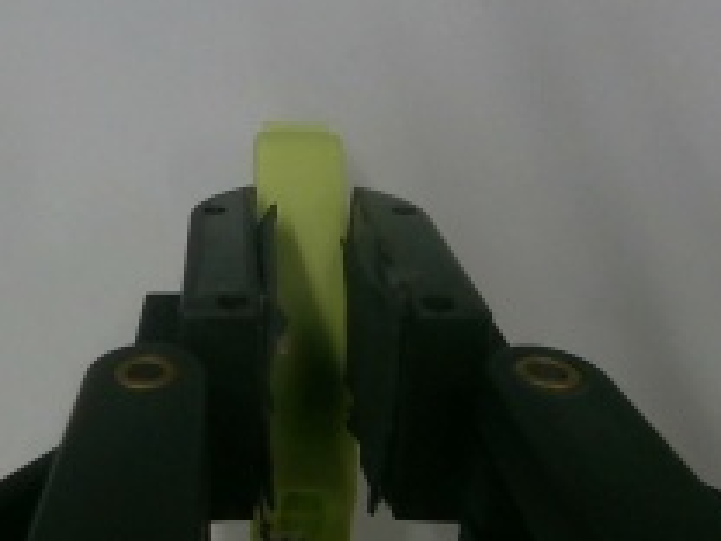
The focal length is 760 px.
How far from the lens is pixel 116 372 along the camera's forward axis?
0.068 m

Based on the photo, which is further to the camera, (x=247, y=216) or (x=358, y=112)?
(x=358, y=112)

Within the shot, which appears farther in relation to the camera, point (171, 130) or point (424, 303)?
point (171, 130)

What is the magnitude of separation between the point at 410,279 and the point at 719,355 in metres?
0.083

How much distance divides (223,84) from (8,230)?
5.1 cm

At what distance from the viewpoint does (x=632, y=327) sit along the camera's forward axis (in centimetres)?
14.1

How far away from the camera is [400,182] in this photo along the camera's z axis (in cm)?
14.5

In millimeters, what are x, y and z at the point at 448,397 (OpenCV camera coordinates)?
(8, 12, 77)

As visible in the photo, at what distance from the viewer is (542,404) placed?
2.76 inches

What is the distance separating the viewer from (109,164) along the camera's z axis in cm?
13.7

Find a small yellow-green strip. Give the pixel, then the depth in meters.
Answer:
[303,320], 0.087 meters

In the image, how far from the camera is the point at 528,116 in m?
0.153

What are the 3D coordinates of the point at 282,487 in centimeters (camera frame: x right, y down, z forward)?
(-0.9, 2.3, 8.3)

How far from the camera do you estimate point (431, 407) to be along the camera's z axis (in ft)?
0.252

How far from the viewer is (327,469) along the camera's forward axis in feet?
0.276

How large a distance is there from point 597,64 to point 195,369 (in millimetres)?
121

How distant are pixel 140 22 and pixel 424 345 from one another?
10.8 centimetres

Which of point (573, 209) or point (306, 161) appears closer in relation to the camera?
point (306, 161)
